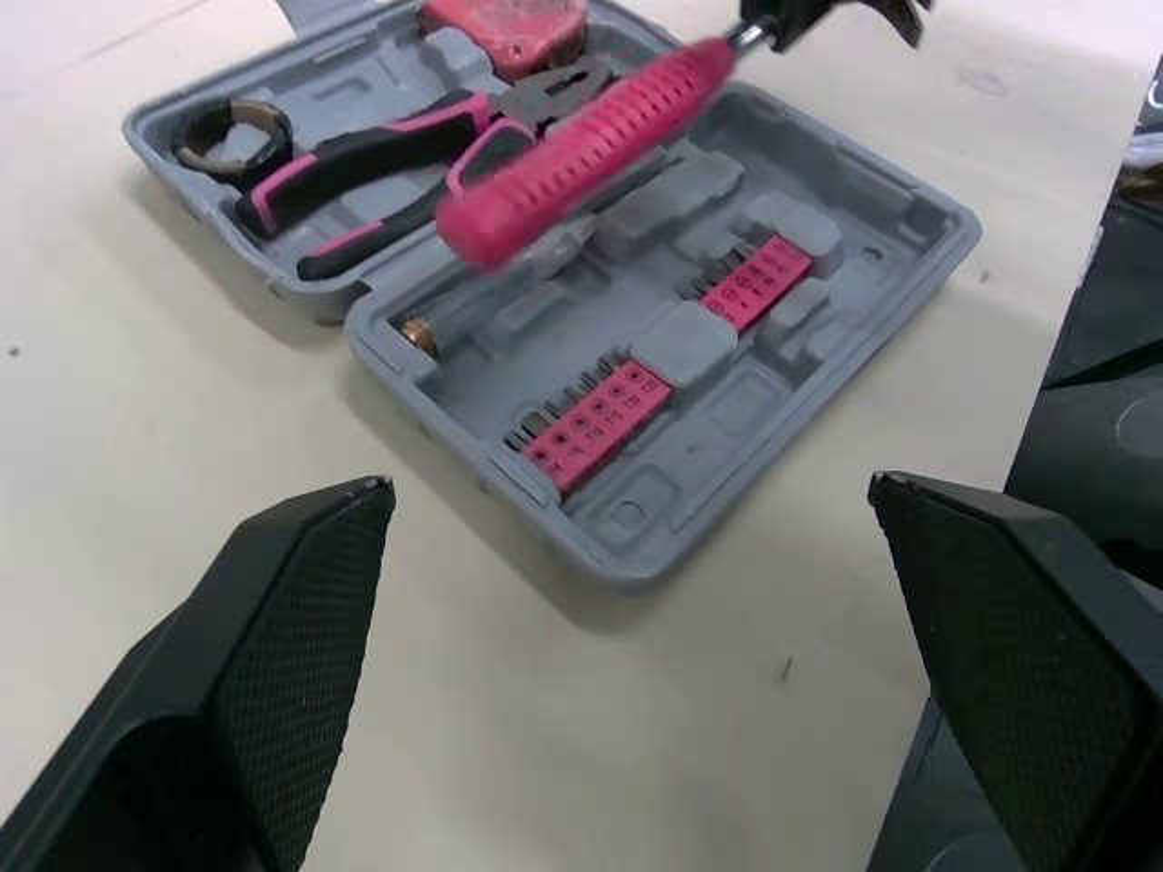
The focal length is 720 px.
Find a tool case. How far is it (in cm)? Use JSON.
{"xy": [756, 177], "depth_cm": 27.0}
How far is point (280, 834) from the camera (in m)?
0.07
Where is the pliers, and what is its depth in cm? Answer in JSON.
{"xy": [469, 131], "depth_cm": 26.9}
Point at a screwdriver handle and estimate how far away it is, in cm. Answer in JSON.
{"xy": [502, 213], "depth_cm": 17.4}
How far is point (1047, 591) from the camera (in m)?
0.07
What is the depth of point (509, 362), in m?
0.22
